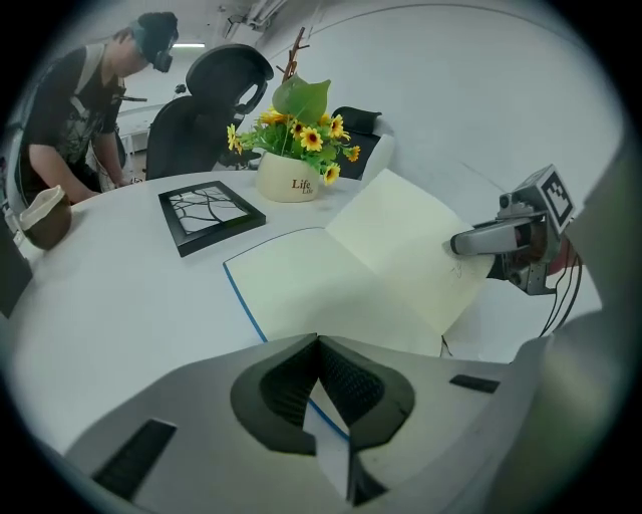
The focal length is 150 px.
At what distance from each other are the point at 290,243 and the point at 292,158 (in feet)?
0.50

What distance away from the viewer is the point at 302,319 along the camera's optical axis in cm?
12.2

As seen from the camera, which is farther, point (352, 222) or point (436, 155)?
point (436, 155)

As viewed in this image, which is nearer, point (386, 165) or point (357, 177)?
point (386, 165)

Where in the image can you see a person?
(80, 89)

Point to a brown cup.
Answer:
(42, 216)

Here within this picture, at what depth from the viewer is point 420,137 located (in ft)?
1.88

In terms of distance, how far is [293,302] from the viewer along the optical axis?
13.1 centimetres

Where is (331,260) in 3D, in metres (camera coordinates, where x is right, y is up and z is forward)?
(0.013, -0.005, 0.184)

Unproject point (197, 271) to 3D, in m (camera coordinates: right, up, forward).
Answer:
(-0.116, -0.014, 0.119)

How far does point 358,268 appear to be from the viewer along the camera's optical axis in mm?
185

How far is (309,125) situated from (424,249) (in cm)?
23.1

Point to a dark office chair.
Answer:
(215, 89)

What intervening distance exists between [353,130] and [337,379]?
1.09 m

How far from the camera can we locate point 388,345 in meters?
0.13

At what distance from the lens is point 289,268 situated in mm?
157

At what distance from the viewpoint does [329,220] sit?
26.3cm

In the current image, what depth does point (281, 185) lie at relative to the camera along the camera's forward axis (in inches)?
9.37

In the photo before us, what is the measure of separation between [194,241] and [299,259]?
0.12 metres

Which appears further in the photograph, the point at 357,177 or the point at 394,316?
the point at 357,177
